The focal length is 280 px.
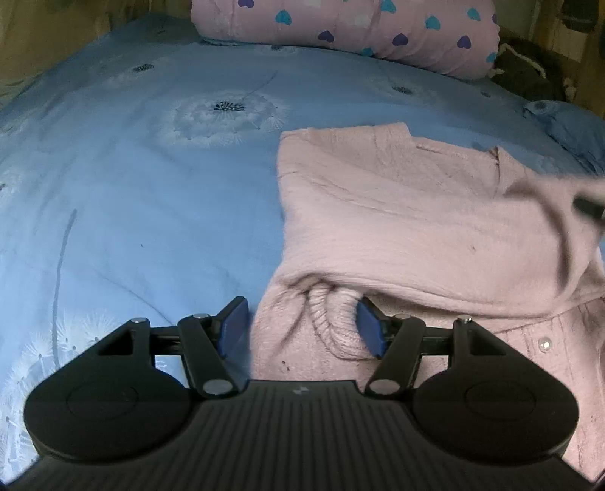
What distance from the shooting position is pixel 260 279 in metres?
0.19

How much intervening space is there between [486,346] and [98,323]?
0.22 m

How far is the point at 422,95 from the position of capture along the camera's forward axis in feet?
1.63

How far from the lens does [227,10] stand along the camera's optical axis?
1.701 feet

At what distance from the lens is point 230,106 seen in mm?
354

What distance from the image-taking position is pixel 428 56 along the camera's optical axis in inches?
22.83

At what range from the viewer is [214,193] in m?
0.24

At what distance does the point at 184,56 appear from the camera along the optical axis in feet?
1.80

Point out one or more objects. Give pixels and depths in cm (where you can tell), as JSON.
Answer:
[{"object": "blue bedsheet", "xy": [132, 170], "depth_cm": 25.5}, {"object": "ribbed cuff", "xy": [333, 321], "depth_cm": 15.0}, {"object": "blue pillow", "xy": [574, 128]}, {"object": "lifted sleeve", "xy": [559, 211]}, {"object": "small pink knitted cardigan", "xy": [408, 211], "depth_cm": 19.3}]

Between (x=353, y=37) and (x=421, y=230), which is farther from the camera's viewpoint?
(x=353, y=37)

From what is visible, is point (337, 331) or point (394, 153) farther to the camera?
point (394, 153)

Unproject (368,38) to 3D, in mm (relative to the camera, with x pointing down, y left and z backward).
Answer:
(-502, -161, -567)

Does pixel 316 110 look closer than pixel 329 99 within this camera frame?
Yes

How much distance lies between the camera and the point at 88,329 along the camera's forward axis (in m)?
0.14

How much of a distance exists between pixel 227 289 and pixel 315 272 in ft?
0.21

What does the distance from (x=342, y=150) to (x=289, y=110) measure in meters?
0.12

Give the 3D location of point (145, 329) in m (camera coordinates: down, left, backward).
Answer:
(0.032, 0.056, -0.084)

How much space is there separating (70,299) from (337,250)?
202 millimetres
